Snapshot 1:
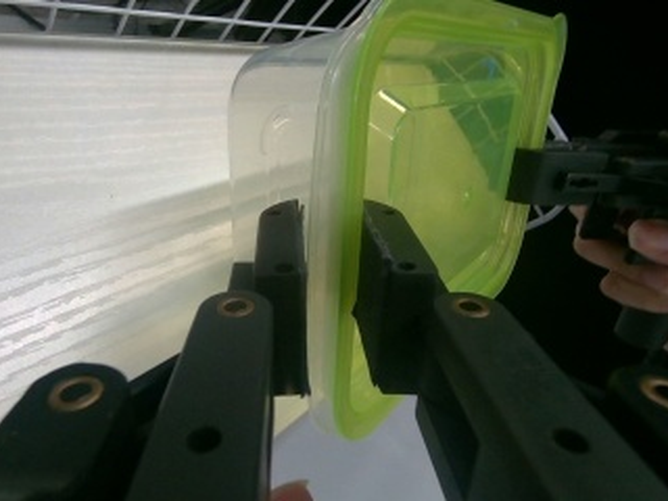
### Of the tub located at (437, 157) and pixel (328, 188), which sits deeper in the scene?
The tub located at (437, 157).

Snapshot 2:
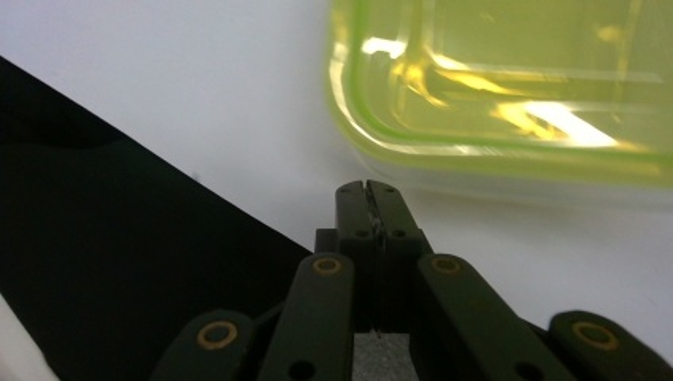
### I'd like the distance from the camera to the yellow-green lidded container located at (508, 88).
Around 5.4 inches.

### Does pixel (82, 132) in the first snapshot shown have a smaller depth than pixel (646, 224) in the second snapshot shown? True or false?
False.

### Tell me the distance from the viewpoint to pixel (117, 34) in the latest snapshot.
Around 6.3 inches.

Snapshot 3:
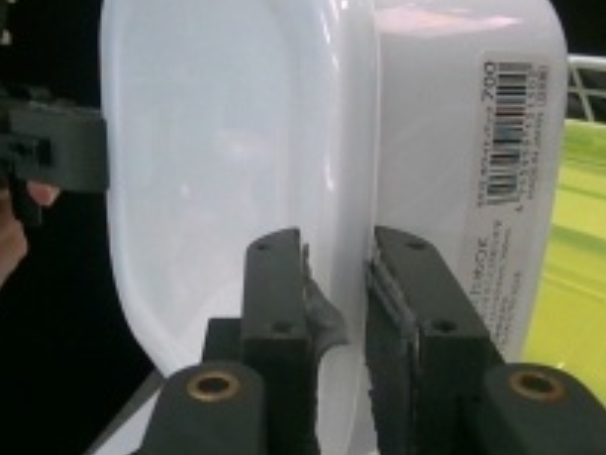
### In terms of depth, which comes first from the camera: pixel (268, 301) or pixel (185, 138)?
Pixel (268, 301).

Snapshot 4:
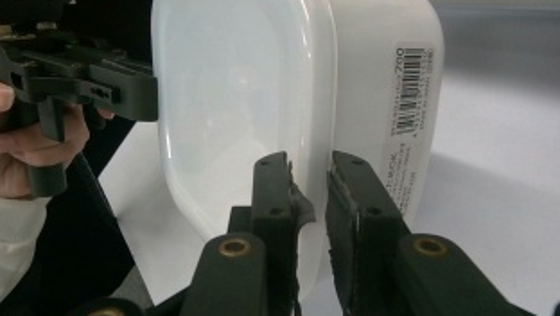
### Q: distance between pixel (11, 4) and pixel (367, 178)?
Around 9.3 inches.

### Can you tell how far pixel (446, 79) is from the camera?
Around 8.9 inches.

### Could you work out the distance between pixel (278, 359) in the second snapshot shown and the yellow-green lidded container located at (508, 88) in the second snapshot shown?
Around 5.3 inches.

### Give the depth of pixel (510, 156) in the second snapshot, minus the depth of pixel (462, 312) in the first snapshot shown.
2.3 inches.

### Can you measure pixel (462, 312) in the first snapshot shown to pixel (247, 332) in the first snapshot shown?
Around 1.4 inches.

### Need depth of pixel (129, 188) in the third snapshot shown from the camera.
Around 8.0 inches.

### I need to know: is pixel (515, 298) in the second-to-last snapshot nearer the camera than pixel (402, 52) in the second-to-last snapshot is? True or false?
False.

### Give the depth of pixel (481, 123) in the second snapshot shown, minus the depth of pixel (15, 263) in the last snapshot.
-6.5 inches.

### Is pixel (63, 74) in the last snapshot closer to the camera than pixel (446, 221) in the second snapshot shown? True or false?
False.

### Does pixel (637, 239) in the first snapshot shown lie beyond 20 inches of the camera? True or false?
False.

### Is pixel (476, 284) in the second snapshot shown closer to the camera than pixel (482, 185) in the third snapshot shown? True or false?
True.

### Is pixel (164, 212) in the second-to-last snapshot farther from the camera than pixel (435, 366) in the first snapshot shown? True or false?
True.

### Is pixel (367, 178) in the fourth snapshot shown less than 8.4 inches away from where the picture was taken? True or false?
True.

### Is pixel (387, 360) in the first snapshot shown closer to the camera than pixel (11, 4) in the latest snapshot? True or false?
True.

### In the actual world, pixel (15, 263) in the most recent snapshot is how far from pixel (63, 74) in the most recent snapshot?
Around 7.3 inches.

